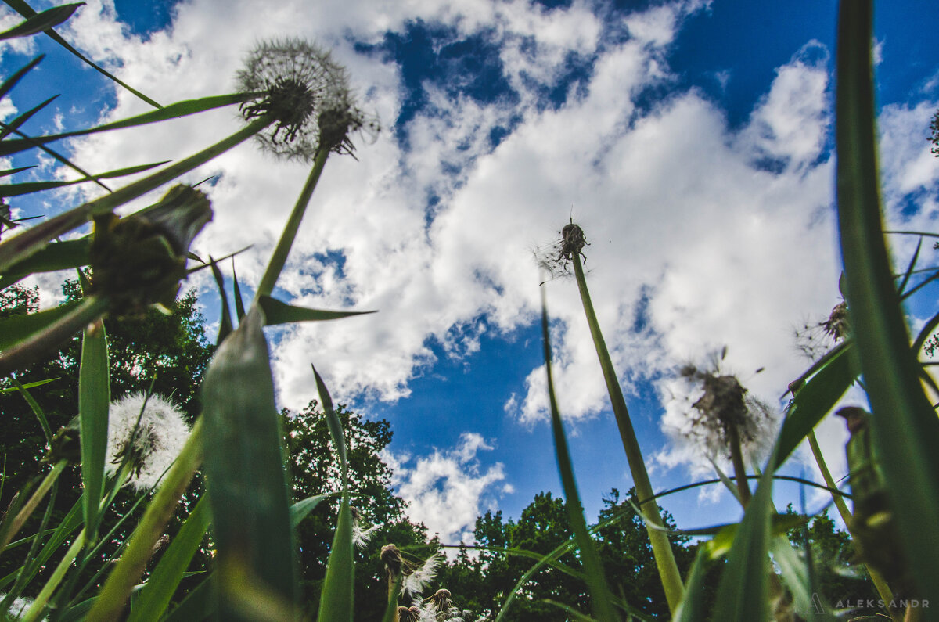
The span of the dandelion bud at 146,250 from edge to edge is 2.1 cm.
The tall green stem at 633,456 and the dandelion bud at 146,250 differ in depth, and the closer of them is the dandelion bud.
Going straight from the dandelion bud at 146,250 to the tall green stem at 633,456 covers 19.0 cm.
